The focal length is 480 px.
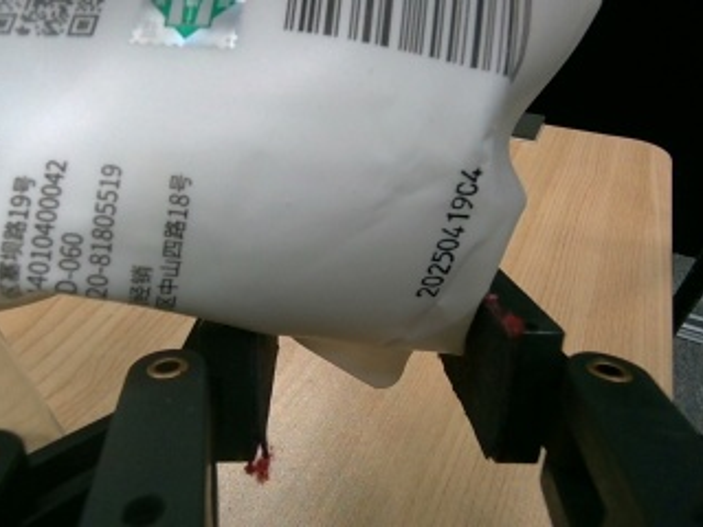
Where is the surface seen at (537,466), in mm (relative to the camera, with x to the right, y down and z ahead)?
(59, 65, 157)

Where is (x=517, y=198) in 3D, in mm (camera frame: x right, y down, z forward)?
(22, -9, 65)

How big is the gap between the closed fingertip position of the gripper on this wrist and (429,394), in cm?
8.1

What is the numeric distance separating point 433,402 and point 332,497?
5.0 cm

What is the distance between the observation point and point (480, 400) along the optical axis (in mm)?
77

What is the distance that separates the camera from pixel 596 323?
208 millimetres

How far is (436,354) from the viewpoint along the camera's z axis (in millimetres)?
192

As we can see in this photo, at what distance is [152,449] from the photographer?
47mm

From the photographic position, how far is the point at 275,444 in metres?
0.160

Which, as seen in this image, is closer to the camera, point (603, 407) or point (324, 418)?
point (603, 407)

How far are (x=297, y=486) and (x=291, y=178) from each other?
4.92 inches

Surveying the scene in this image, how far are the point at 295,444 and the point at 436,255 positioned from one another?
119 mm

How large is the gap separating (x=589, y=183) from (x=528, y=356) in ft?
0.876

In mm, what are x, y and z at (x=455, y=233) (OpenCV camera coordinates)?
(13, -4, 63)

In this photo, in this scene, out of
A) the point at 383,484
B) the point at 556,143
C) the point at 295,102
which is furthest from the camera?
the point at 556,143

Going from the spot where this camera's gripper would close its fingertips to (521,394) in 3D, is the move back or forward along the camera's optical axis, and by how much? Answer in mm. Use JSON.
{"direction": "back", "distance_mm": 46}

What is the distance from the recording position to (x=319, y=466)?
0.508 feet

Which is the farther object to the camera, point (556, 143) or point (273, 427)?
point (556, 143)

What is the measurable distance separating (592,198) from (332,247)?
0.883 feet

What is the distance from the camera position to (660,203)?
282mm

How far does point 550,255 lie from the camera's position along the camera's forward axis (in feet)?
0.798

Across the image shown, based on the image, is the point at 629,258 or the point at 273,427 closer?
the point at 273,427

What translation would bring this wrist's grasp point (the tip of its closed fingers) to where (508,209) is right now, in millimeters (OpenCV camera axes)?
(20, -15, -49)

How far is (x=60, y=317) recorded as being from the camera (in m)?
0.204

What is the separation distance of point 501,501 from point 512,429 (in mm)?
95

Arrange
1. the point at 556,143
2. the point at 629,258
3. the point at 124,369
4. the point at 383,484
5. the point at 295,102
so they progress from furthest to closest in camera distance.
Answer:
the point at 556,143
the point at 629,258
the point at 124,369
the point at 383,484
the point at 295,102

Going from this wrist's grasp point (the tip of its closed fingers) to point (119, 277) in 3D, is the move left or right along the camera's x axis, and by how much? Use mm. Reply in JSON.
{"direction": "left", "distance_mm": 27}
